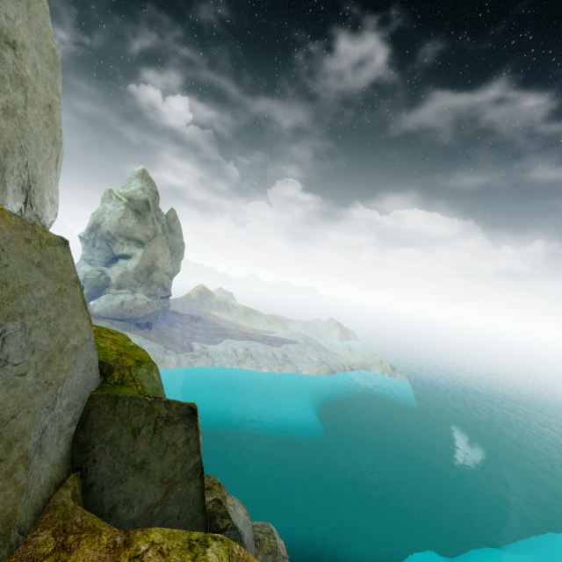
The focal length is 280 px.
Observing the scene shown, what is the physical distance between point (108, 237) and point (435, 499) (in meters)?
65.9

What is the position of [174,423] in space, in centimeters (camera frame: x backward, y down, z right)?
(-917, 466, -348)

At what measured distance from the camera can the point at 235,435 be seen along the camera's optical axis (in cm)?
3634

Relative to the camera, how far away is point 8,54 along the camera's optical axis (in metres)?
8.74

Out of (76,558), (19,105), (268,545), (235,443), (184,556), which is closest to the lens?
(76,558)

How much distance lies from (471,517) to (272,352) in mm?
35800

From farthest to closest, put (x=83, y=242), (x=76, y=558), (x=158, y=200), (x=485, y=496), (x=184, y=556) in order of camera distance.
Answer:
(x=158, y=200)
(x=83, y=242)
(x=485, y=496)
(x=184, y=556)
(x=76, y=558)

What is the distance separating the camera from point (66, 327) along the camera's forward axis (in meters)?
7.39

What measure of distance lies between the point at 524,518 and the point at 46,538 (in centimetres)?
5659

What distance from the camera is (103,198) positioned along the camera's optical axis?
53.5 metres

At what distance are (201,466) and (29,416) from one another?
542 centimetres

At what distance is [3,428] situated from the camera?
18.3ft

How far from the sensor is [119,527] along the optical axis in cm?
743

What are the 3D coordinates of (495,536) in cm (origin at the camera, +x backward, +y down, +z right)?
(-3362, 3063, 2569)

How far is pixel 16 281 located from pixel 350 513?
41.3m

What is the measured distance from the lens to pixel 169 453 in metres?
8.77

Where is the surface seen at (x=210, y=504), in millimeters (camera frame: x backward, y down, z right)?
(-12188, 9693, -3066)

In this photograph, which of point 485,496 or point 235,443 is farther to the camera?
point 485,496

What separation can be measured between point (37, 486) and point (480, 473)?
59.4 meters

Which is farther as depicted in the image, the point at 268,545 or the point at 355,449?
the point at 355,449

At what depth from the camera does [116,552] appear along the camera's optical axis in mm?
5438

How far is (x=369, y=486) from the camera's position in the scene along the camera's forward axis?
38.3m

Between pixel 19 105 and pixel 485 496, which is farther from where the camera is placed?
pixel 485 496
